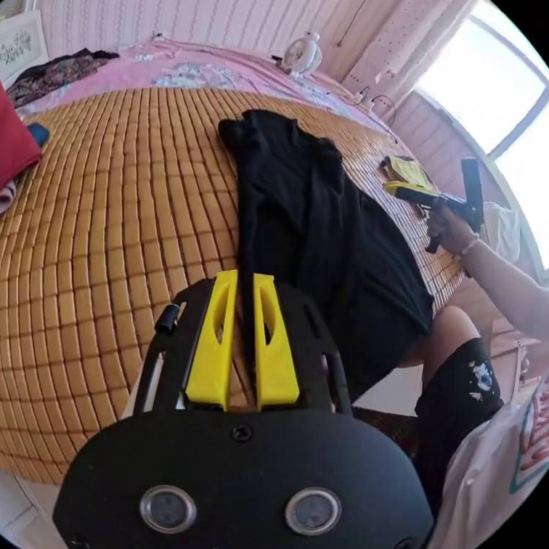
Operator: Does pixel (351, 382) or pixel (347, 110) sit farther from the camera?
Robot: pixel (347, 110)
Operator: What's the z-distance of pixel (218, 295) from the camera? Round it. Write numbers in words.
Robot: ten centimetres
Operator: Check whether the distance from the camera to pixel (120, 297) exceeds 50 centimetres. (Y/N)
Robot: N
Operator: For the log: distance between pixel (351, 382) and pixel (347, 110)? Round it. Write numbers in words.
Robot: one hundred twenty-eight centimetres
Operator: How distant is pixel (218, 295) from pixel (298, 255)? Round it. Write numbers in words.
Robot: twenty-four centimetres
